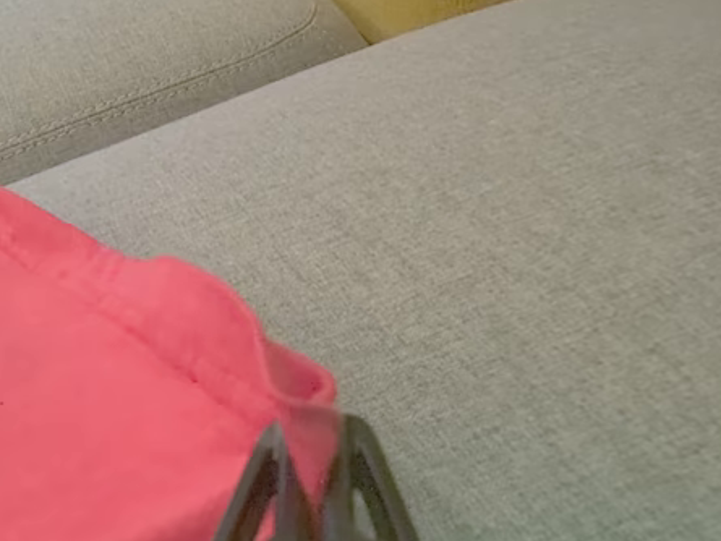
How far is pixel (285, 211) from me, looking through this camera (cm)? About 24.6 centimeters from the camera.
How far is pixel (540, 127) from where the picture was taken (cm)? Depth: 26.3 centimeters.
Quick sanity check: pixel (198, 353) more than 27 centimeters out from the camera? No
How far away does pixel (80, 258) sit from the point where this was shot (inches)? Around 8.0 inches.
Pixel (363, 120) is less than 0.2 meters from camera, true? No
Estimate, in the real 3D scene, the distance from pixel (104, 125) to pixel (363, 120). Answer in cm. Estimated: 23.4 centimeters.
